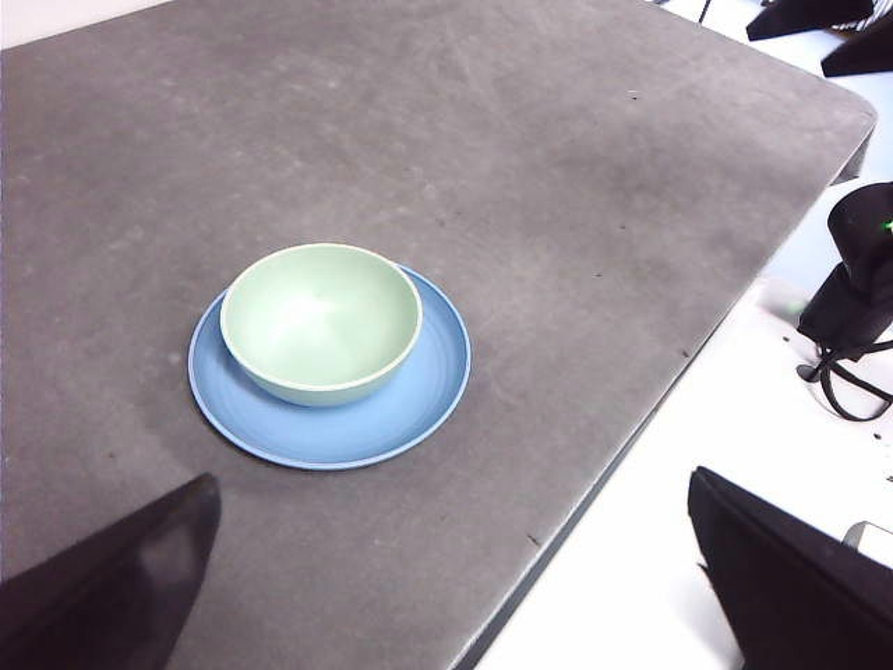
Is the plate at pixel (426, 406) still farther away than 24 centimetres along the line the tool tip is pointing? Reply YES or NO.
Answer: YES
Hey, is the bowl at pixel (321, 320) within 20 centimetres of your fingertips right now? Reply YES or NO.
Answer: NO
left or right to line up w/ the plate at pixel (426, 406)?
Answer: left
